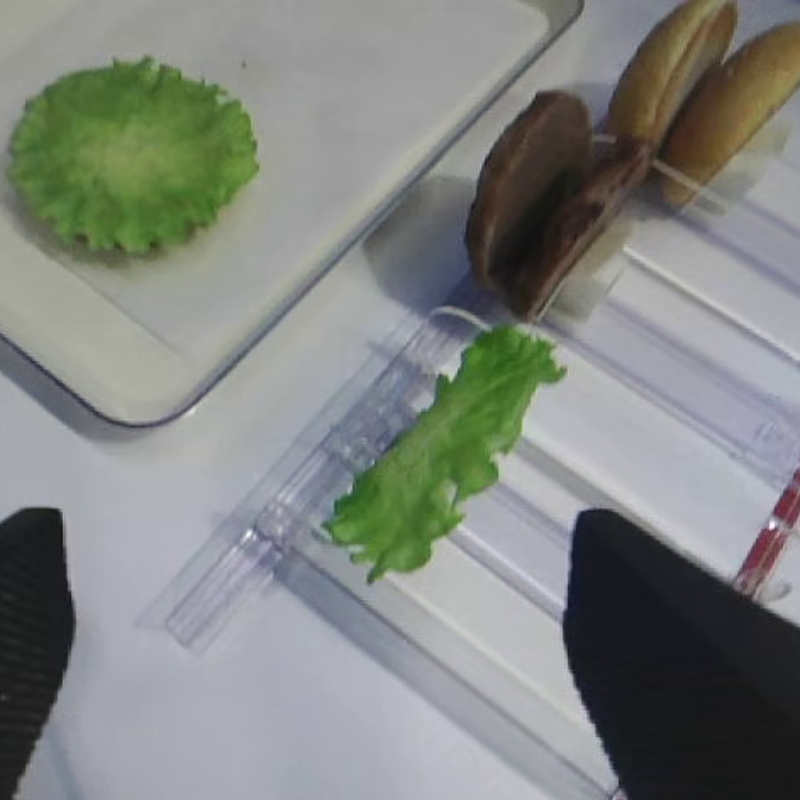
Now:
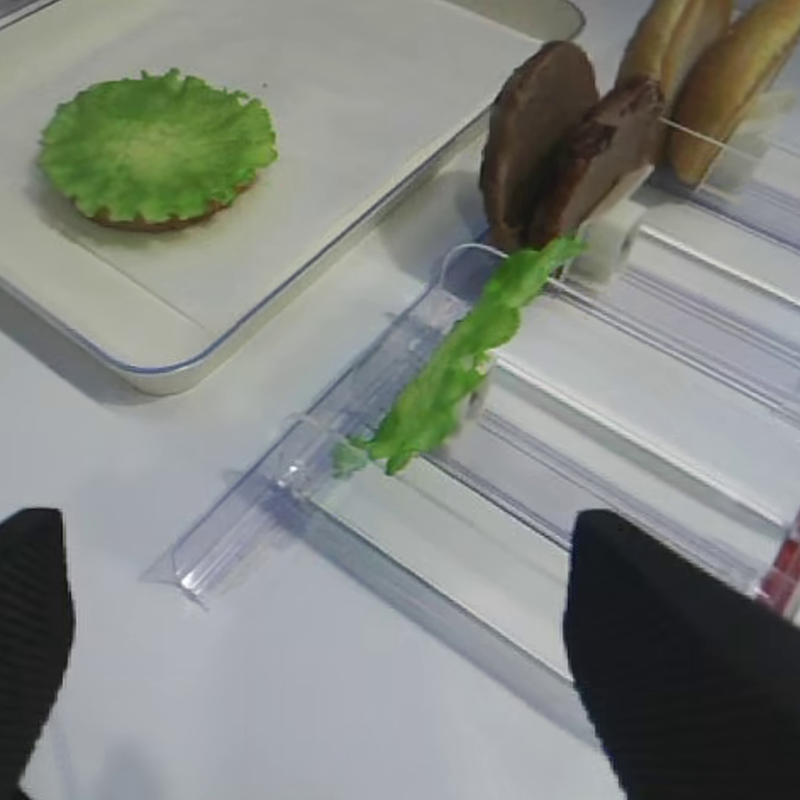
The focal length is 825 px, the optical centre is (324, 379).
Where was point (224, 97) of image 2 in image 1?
[202, 93]
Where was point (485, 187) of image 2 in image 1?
[470, 245]
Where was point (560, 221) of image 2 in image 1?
[543, 288]
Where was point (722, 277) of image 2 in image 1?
[696, 308]
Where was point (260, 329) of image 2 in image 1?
[243, 361]
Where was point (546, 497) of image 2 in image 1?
[513, 547]
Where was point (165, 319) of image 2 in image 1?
[149, 350]
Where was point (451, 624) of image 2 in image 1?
[421, 676]
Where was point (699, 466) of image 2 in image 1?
[656, 516]
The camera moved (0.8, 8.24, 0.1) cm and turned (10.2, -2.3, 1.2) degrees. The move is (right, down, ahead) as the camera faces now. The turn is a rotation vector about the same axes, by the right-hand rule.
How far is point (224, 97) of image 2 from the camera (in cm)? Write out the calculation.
Same point in image 1: (202, 93)
Lens distortion: small
Corrected for the turn = (202, 93) rotated by (-10.2, 2.3, -1.2) degrees = (236, 253)
Shift in y = 253 − 97 = 156 px
Pixels from centre = 253 − 379 = -126 px
Depth = (focal length × move down − pixels from centre × move ahead) ÷ shift = (825 × 8.24 − (-126) × 0.1) ÷ 156 = (6798 − (-12.6)) ÷ 156 = 6810.6 ÷ 156 = 43.7 cm
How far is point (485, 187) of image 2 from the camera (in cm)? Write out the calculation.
Same point in image 1: (470, 245)
Lens distortion: small
Corrected for the turn = (470, 245) rotated by (-10.2, 2.3, -1.2) degrees = (501, 389)
Shift in y = 389 − 187 = 202 px
Pixels from centre = 389 − 379 = 10 px
Depth = (focal length × move down − pixels from centre × move ahead) ÷ shift = (825 × 8.24 − 10 × 0.1) ÷ 202 = (6798 − 1) ÷ 202 = 6797 ÷ 202 = 33.6 cm
